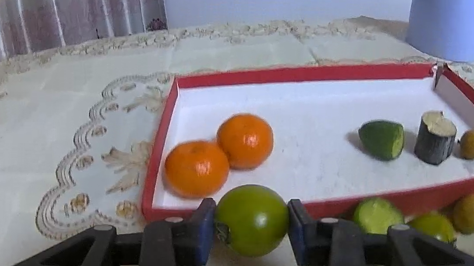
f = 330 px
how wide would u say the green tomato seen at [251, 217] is 3.2 cm
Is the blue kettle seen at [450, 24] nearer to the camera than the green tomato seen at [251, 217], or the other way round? The green tomato
